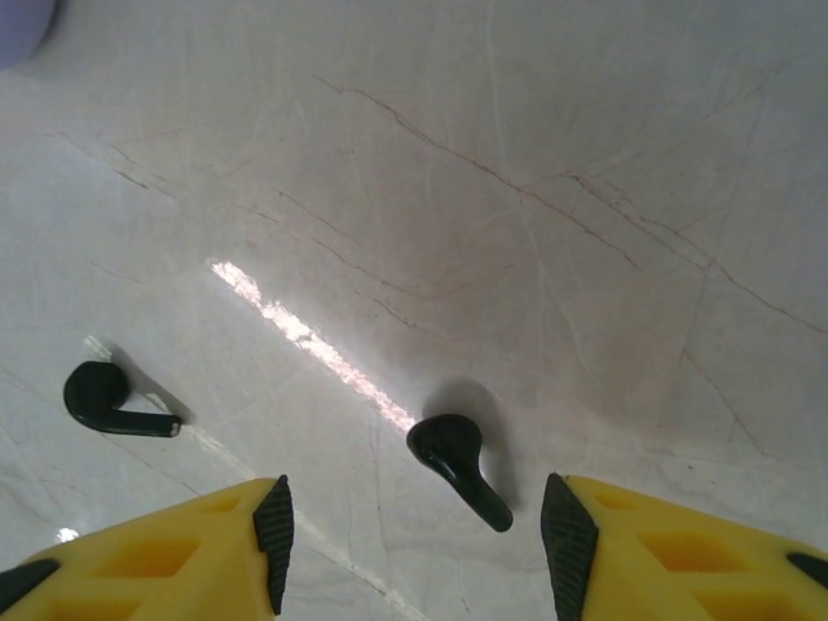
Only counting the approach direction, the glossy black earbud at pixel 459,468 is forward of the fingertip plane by 1.4 cm.
